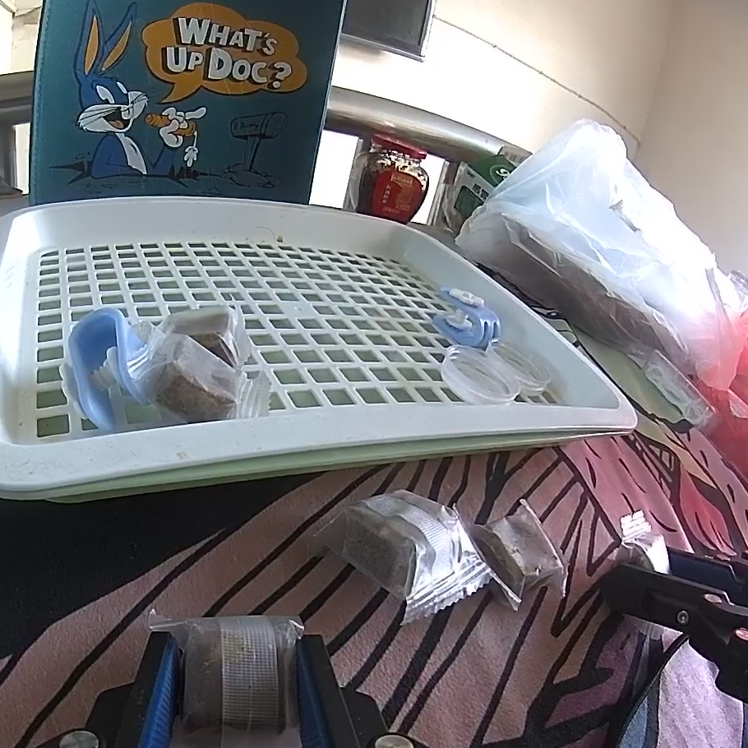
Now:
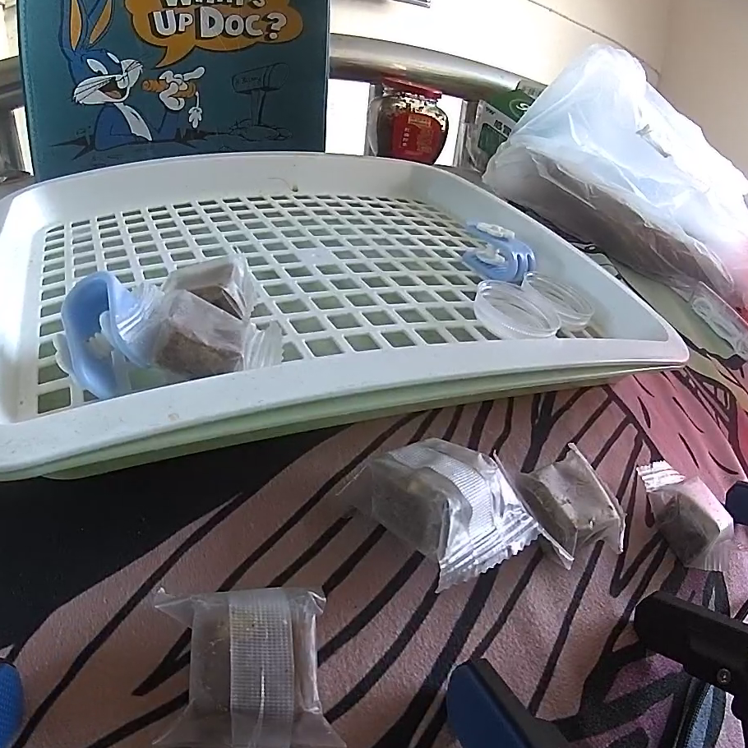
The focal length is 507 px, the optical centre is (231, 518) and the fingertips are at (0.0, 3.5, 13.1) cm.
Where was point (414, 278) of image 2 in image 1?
[387, 337]
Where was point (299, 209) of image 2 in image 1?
[283, 260]
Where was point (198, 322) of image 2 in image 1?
[198, 368]
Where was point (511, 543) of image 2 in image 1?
[466, 585]
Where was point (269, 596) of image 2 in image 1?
[256, 623]
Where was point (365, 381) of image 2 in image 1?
[346, 436]
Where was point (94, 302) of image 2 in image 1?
[100, 336]
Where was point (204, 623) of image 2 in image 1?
[198, 645]
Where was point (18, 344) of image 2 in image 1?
[17, 366]
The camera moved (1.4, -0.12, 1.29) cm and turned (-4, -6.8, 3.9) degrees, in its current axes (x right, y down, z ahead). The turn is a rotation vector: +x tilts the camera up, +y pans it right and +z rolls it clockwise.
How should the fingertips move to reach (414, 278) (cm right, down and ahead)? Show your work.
Same point in image 1: (387, 337)
Lens distortion: too large to triangulate
Estimated depth ≈ 21.1 cm
Right of the camera ≈ 8.7 cm
Down from the camera ≈ -11.5 cm
Offset = (right, down, depth) - fingertips = (8.7, -11.5, 21.1) - (0.0, 3.5, 13.1) = (8.7, -15.0, 8.0) cm
Would closing now pinch that exact spot? no
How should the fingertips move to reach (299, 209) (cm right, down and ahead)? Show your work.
Same point in image 1: (283, 260)
Lens distortion: too large to triangulate
Estimated depth ≈ 26.5 cm
Right of the camera ≈ 4.1 cm
Down from the camera ≈ -18.9 cm
Offset = (right, down, depth) - fingertips = (4.1, -18.9, 26.5) - (0.0, 3.5, 13.1) = (4.1, -22.4, 13.4) cm
Would closing now pinch that exact spot? no
